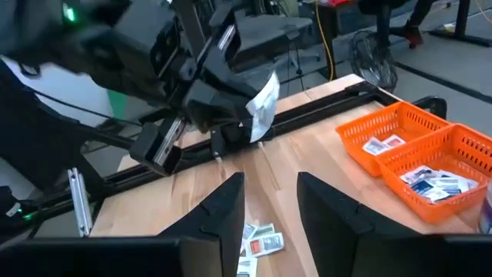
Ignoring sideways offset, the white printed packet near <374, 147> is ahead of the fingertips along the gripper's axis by 34.6cm.
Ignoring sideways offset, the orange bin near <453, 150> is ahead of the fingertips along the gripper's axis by 27.9cm.
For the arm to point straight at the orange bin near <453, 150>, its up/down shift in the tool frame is 10.8cm down.
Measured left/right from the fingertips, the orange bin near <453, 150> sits 32.6cm right.
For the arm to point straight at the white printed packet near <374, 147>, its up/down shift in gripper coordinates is 13.0cm down.
